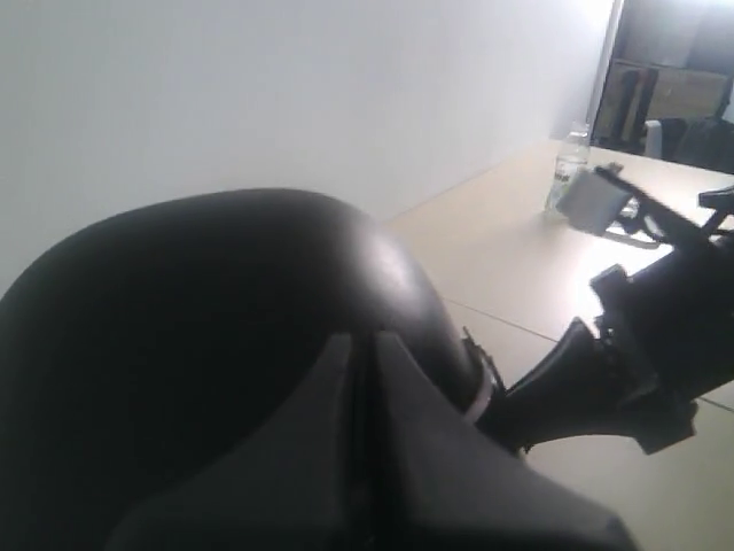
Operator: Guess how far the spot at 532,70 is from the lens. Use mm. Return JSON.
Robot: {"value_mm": 1101}
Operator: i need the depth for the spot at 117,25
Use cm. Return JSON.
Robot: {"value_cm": 45.7}
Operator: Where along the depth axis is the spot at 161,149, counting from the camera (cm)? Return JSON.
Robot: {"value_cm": 50.9}
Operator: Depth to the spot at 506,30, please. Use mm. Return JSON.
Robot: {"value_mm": 960}
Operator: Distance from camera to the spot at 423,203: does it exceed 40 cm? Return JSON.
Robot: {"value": true}
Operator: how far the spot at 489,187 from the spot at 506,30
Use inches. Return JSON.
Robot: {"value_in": 10.5}
